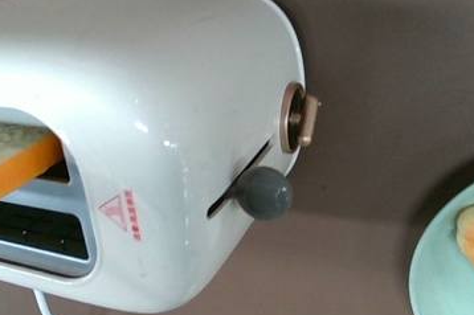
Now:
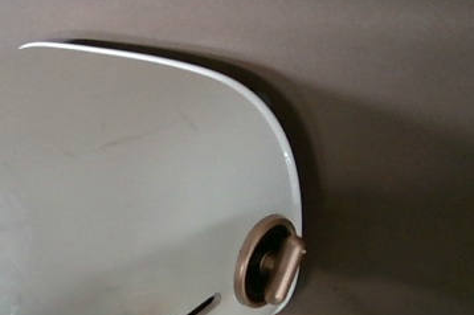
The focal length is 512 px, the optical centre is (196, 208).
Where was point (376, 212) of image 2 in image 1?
[354, 79]
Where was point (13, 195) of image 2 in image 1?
[155, 50]
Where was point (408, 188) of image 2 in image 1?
[377, 54]
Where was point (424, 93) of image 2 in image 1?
out of view
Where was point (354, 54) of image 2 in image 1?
out of view
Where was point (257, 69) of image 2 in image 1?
out of view
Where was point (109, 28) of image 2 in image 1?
out of view
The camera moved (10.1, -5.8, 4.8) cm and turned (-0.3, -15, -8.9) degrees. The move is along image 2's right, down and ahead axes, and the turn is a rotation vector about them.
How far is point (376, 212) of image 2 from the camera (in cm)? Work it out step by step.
In image 1: (354, 79)
Lens distortion: small
Corrected for the turn = (354, 79) rotated by (0.3, 15, 8.9) degrees = (540, 100)
Parallax in x = 540 - 376 = 164 px
Pixels from centre = 540 - 196 = 344 px
Depth = (focal length * move right - pixels from centre * move ahead) / parallax = (512 * 10.1 - 344 * 4.8) / 164 = (5171.2 - 1651.2) / 164 = 3520 / 164 = 21.5 cm
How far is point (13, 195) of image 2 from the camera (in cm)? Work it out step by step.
In image 1: (155, 50)
Lens distortion: small
Corrected for the turn = (155, 50) rotated by (0.3, 15, 8.9) degrees = (316, 50)
Parallax in x = 316 - 13 = 303 px
Pixels from centre = 316 - 196 = 120 px
Depth = (focal length * move right - pixels from centre * move ahead) / parallax = (512 * 10.1 - 120 * 4.8) / 303 = (5171.2 - 576) / 303 = 4595.2 / 303 = 15.2 cm
